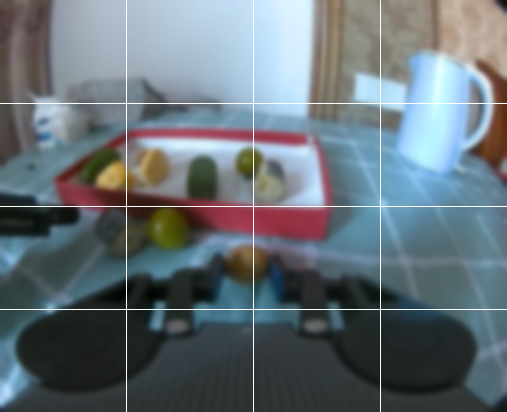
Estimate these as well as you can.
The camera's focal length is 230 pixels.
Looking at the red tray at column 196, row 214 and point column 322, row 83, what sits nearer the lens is the red tray at column 196, row 214.
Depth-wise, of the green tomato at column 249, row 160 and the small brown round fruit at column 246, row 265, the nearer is the small brown round fruit.
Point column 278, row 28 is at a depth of 60.8 cm.
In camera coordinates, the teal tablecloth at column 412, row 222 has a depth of 22.2 cm.
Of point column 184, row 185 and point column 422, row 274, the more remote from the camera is point column 184, row 185.
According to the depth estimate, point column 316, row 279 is 8.6 cm from the camera.
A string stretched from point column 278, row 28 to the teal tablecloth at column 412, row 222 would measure 70.2 cm.
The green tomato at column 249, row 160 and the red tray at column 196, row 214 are 10.8 cm apart.
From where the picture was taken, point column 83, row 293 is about 14.2 cm away.
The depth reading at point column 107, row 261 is 17.3 cm.
